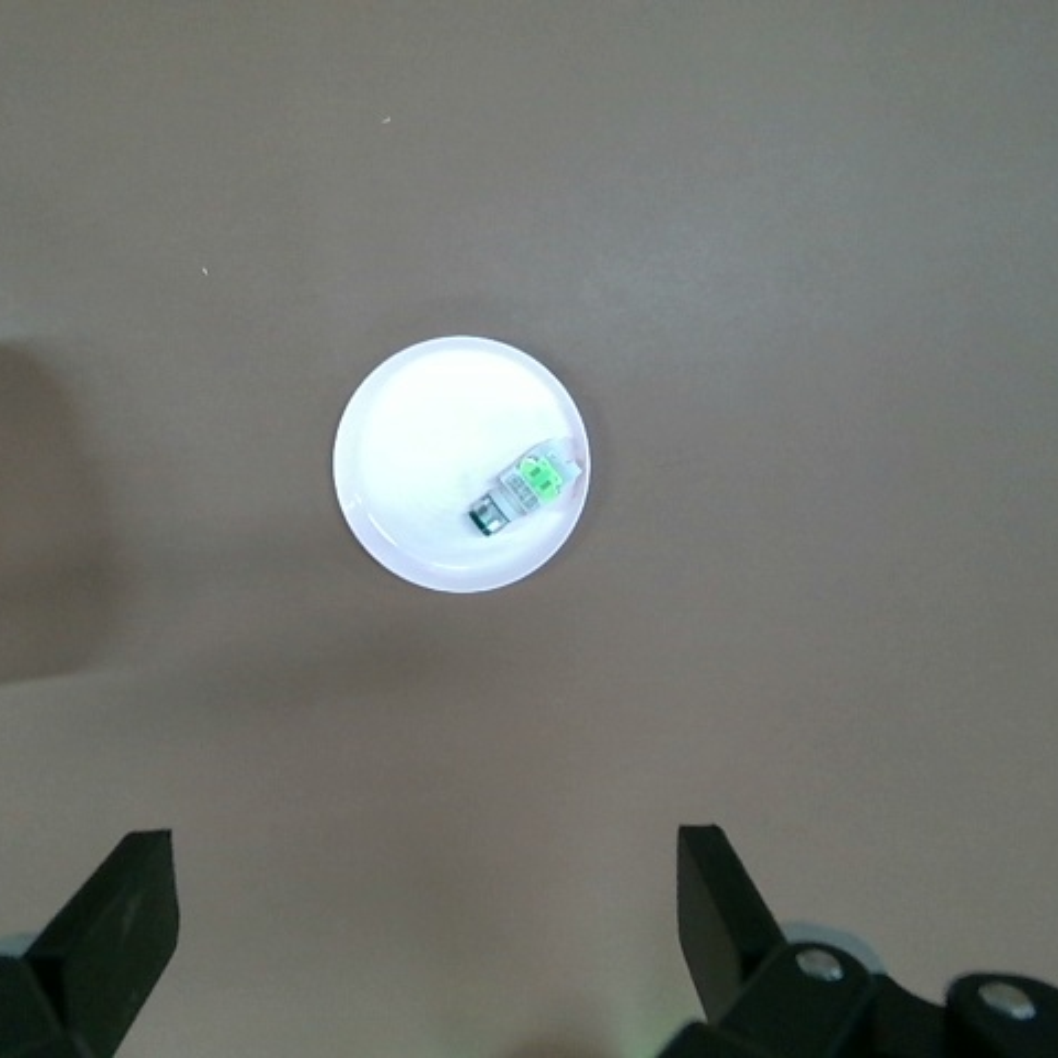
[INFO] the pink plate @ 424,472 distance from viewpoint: 62 cm.
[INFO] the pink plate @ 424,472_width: 18 cm.
